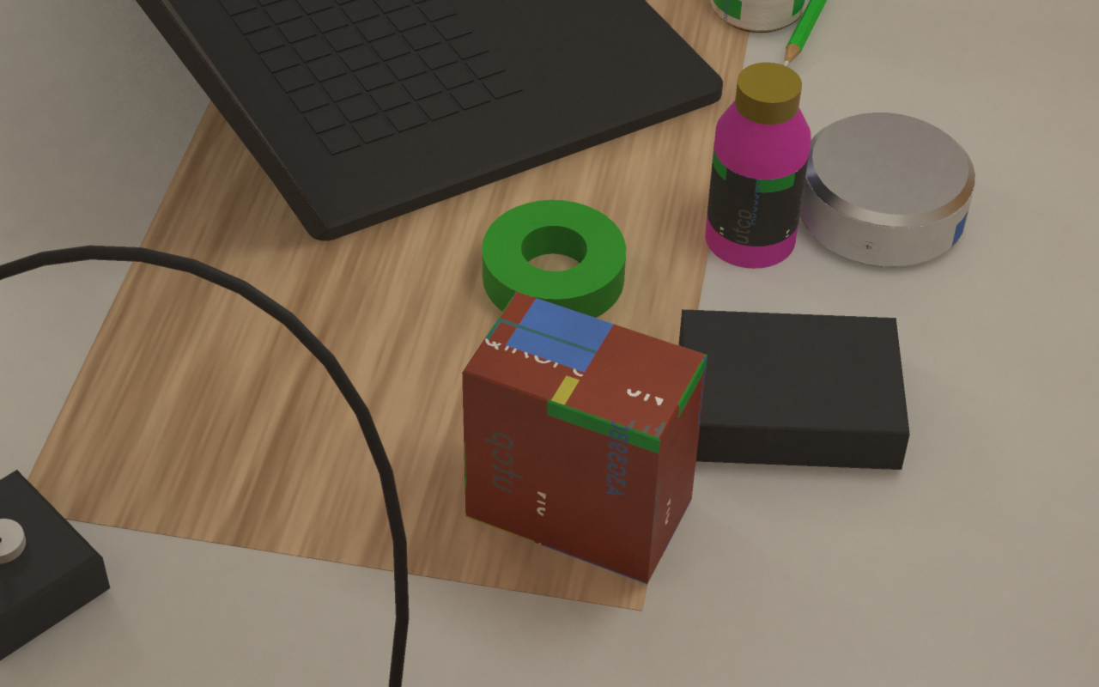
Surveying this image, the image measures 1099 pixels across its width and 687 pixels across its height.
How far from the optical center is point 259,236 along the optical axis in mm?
960

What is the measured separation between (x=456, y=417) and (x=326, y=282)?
10.9cm

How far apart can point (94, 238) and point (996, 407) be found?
0.446m

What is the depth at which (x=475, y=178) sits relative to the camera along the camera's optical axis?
979mm

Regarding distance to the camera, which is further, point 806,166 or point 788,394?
point 806,166

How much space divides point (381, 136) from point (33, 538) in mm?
301

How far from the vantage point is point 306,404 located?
884 mm

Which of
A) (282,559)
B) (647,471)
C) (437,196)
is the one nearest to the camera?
(647,471)

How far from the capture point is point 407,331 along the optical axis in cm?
91.7

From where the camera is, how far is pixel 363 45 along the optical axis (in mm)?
1049

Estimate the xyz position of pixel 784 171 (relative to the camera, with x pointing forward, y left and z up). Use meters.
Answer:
(0.907, -0.110, 0.081)

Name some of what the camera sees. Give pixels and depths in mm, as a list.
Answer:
- box [581,434]: 766 mm
- bottle [758,169]: 904 mm

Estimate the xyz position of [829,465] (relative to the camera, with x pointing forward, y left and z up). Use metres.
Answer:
(0.860, -0.125, -0.054)

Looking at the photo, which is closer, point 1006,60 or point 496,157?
point 496,157

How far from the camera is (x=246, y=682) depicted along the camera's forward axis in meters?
0.780

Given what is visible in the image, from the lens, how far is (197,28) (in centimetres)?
105.7

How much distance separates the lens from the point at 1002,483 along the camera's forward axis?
0.858 m

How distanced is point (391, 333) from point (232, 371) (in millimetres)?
77
